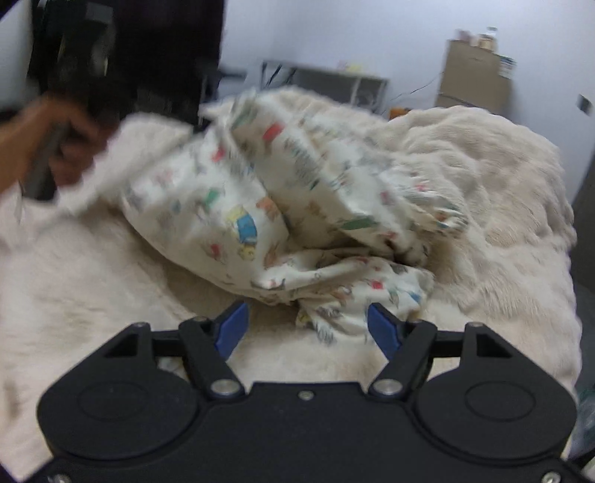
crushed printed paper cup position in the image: Not visible.
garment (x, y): x=356, y=297
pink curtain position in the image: Not visible.
